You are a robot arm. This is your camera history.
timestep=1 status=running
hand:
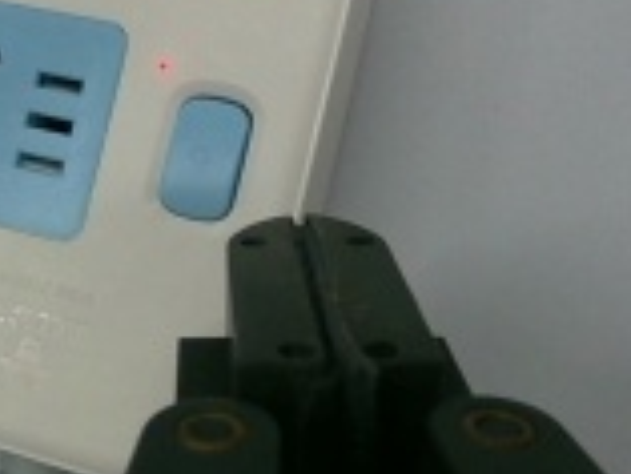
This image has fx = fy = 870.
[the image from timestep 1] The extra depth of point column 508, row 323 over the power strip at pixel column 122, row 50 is 2 cm.
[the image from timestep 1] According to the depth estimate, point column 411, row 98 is 15 cm from the camera.
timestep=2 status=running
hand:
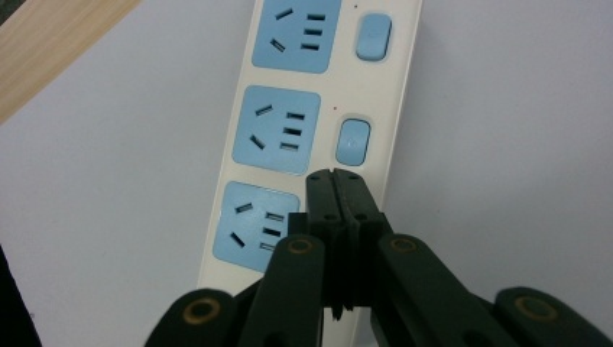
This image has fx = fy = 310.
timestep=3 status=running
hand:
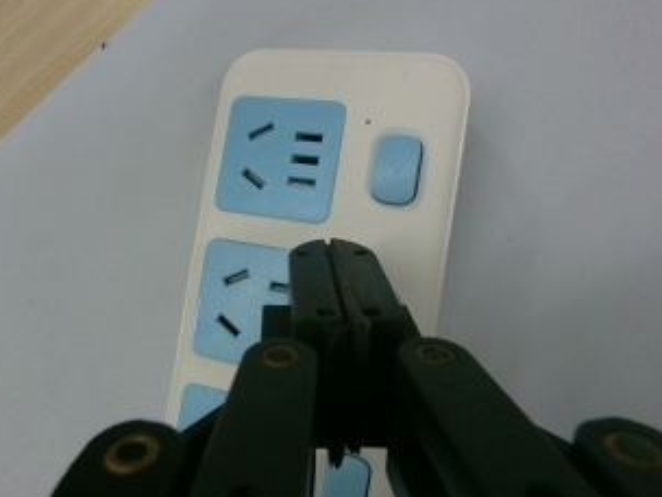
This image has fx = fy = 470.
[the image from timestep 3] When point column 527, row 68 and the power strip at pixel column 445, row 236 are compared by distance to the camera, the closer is the power strip at pixel column 445, row 236.
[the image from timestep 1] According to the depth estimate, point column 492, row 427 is 7 cm from the camera.
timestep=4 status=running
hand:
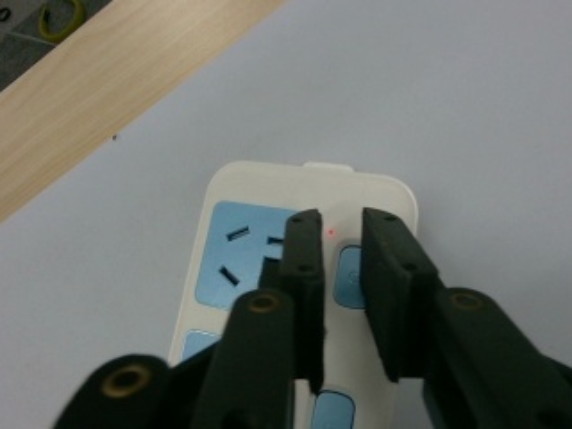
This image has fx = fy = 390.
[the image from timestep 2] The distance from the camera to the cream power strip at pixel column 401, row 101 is 12 cm.
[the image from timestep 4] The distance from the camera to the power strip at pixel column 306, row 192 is 13 cm.
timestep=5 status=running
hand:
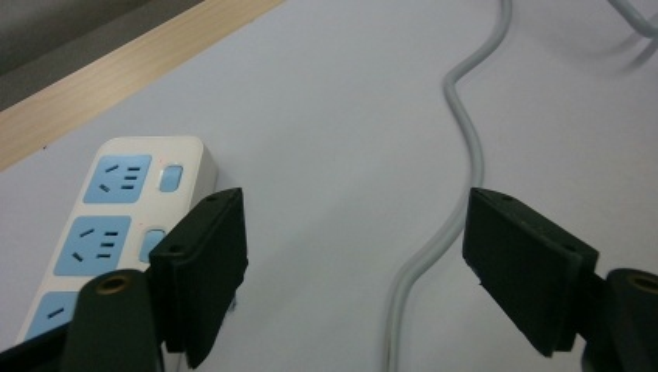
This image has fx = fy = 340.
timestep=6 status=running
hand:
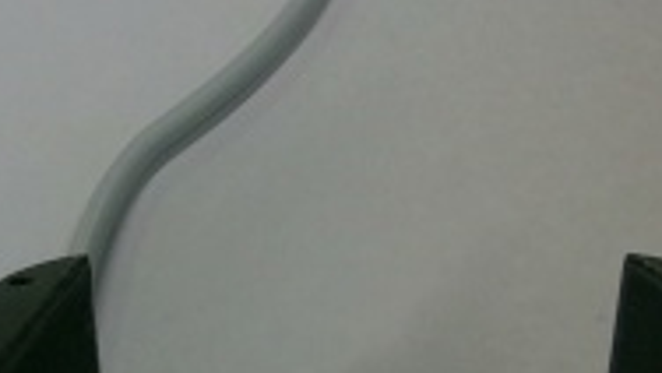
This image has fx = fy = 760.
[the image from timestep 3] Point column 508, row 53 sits 15 cm from the camera.
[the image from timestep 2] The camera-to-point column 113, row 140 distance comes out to 19 cm.
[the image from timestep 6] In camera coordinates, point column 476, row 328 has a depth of 16 cm.
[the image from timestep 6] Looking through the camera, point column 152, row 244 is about 17 cm away.
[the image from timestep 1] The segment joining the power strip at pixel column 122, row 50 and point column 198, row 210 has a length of 3 cm.
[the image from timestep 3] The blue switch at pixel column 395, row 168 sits 13 cm from the camera.
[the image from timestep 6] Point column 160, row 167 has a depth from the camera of 18 cm.
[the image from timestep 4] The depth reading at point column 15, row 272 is 19 cm.
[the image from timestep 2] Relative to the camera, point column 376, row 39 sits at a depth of 12 cm.
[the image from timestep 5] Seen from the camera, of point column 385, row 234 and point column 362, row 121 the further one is point column 362, row 121.
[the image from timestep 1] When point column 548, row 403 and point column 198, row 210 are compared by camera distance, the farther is point column 548, row 403.
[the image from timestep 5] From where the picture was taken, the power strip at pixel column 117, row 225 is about 19 cm away.
